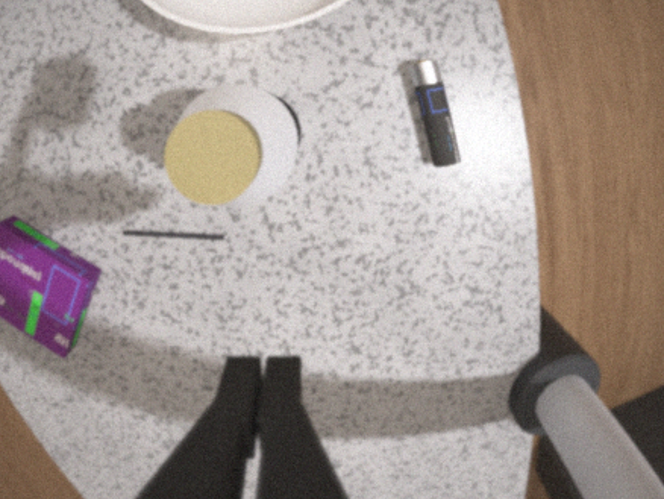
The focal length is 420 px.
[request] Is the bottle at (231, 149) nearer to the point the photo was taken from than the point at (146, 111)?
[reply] Yes
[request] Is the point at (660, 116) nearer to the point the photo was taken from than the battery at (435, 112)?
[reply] No
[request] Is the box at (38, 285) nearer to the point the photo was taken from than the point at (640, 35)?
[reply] Yes
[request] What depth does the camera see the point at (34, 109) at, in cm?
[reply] 23.3 cm
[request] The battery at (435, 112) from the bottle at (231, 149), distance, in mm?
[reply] 155 mm
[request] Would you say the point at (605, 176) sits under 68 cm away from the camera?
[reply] No
